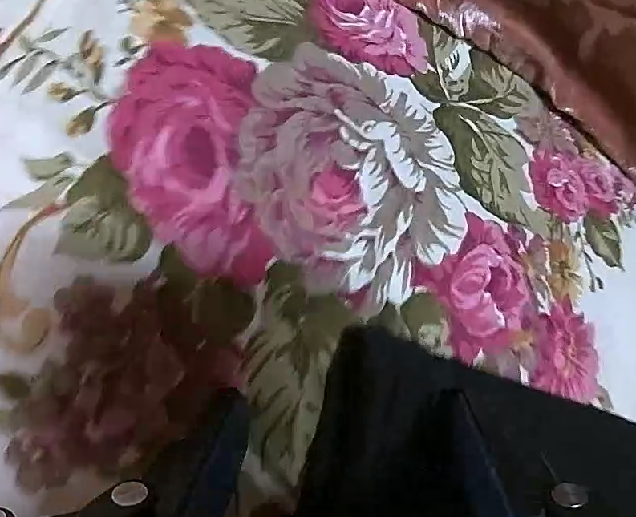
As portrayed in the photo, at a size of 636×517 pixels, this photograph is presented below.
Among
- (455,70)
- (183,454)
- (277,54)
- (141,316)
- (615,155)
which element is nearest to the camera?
(183,454)

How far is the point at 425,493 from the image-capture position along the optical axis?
10.3cm

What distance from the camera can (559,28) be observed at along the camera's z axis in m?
0.19

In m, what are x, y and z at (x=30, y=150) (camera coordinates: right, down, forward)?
(-0.070, -0.026, 0.104)

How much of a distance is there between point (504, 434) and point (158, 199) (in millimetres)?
92

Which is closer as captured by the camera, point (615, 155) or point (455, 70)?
point (455, 70)

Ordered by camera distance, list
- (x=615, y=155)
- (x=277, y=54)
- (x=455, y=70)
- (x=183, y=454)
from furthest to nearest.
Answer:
(x=615, y=155) → (x=455, y=70) → (x=277, y=54) → (x=183, y=454)

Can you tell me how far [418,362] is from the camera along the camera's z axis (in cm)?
11.5

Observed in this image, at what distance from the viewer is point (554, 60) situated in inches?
7.56

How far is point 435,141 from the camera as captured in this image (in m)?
0.14

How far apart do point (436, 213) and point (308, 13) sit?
0.07 metres

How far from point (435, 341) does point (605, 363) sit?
67mm

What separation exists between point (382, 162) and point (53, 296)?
90 millimetres

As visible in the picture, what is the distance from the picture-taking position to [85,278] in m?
0.10

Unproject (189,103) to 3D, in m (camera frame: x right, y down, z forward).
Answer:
(-0.033, -0.039, 0.117)

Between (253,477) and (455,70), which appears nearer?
(253,477)

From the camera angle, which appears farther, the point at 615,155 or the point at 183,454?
the point at 615,155

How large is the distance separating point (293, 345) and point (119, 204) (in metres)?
0.05

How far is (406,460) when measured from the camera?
105 millimetres

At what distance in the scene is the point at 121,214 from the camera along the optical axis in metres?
0.11

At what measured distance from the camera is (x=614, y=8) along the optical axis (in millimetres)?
172

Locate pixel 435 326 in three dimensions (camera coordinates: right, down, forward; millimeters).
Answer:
(30, 17, 123)

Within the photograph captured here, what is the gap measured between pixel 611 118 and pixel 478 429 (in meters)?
0.18
